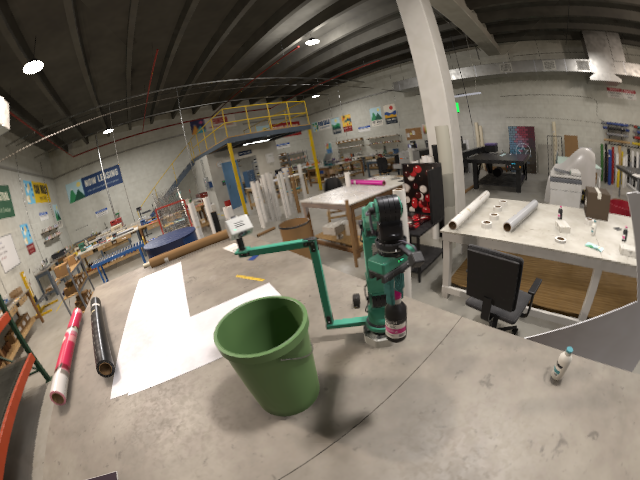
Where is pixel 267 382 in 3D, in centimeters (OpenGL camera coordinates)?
(-15.8, -43.0, -69.0)

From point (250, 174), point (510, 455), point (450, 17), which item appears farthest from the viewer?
point (250, 174)

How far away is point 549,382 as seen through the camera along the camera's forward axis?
1.884 feet

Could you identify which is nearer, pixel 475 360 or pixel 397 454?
pixel 397 454

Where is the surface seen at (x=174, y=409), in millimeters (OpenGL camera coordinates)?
(-622, -725, -819)

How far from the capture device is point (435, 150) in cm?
358.8

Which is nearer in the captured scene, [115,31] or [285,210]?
[115,31]

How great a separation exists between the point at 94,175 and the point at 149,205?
3.527 meters

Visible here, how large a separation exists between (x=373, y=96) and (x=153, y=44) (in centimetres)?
1109.6

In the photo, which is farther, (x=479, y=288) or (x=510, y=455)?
(x=479, y=288)

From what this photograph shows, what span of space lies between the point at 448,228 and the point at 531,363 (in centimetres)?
182.1

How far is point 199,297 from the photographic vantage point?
1.770m

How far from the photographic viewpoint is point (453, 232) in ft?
7.347

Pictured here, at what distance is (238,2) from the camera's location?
3.875 meters

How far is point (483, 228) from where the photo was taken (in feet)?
7.111

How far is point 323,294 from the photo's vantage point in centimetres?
106.4

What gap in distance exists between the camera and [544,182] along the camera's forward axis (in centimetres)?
618.5

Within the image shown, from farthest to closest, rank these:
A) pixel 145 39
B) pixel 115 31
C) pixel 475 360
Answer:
pixel 145 39, pixel 115 31, pixel 475 360

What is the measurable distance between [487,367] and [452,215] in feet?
10.116

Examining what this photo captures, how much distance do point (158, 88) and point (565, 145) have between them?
15235 millimetres

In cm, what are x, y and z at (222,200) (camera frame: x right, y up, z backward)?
(-433.4, 175.6, -1087.6)

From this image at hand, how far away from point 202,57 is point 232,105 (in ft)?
24.714

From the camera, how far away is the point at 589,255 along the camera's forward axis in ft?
4.073
